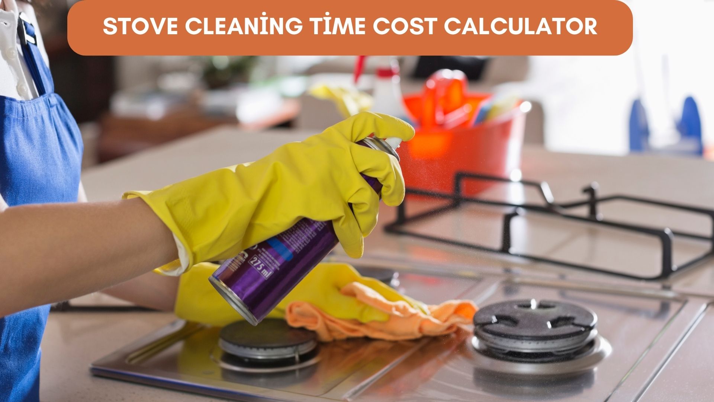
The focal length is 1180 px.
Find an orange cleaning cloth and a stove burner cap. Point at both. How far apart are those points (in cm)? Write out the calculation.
Orange cleaning cloth: at (388, 329), depth ~ 111.4 cm
Stove burner cap: at (535, 326), depth ~ 107.4 cm
Offset in the image plane ~ 13.3 cm
Depth offset = 111.4 - 107.4 = 4.0 cm
Total distance = sqrt(offset in the image plane**2 + depth offset**2) = sqrt(13.3**2 + 4.0**2) = 13.9 cm
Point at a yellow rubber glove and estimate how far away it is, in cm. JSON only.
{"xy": [285, 191], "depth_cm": 92.2}
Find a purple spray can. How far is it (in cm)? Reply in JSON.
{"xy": [283, 257], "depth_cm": 93.5}
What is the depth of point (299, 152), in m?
0.932
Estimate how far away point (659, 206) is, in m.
1.463
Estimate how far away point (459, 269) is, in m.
1.311
